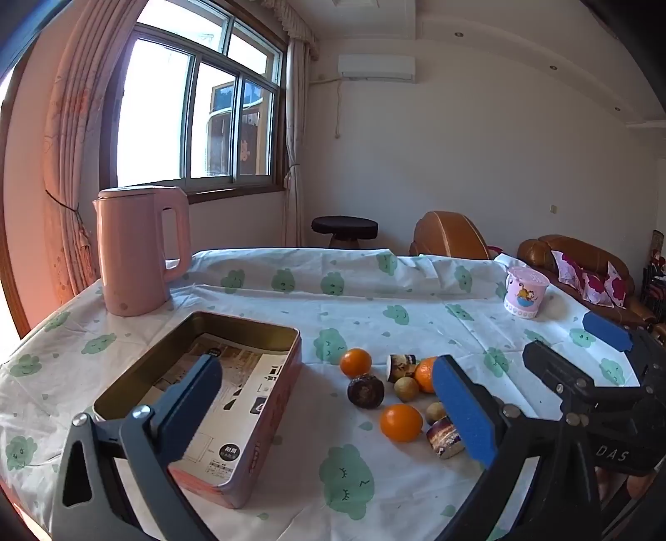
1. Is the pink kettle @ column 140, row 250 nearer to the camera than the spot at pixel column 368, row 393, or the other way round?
The spot at pixel column 368, row 393
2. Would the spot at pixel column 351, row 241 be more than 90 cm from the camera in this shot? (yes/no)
Yes
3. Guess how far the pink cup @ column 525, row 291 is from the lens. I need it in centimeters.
39 cm
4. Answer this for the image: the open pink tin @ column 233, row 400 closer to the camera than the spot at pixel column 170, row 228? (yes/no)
Yes
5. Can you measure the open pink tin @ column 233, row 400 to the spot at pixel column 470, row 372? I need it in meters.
0.29 m
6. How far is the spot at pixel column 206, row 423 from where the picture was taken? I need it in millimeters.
198 mm
